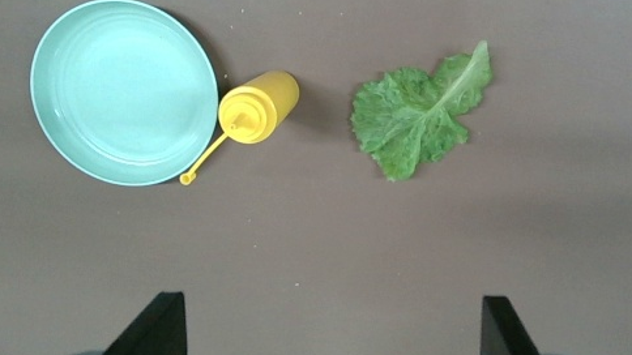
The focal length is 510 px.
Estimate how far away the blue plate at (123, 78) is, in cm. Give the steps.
Real size: about 19.7 cm
Opposite edges: (55, 23), (193, 161)
Size in pixels = sqrt((193 - 55)^2 + (161 - 23)^2) = 195 px
Distance from the camera = focal length * real size / size in pixels = 510 * 19.7 / 195 = 51.5 cm
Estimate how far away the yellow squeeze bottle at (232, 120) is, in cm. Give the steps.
Real size: about 3.7 cm
Opposite edges: (221, 102), (245, 142)
Size in pixels = sqrt((245 - 221)^2 + (142 - 102)^2) = 47 px
Distance from the camera = focal length * real size / size in pixels = 510 * 3.7 / 47 = 40.1 cm
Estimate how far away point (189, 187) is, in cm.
57.2
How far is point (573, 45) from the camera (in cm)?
53.0
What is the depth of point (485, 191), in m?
0.567
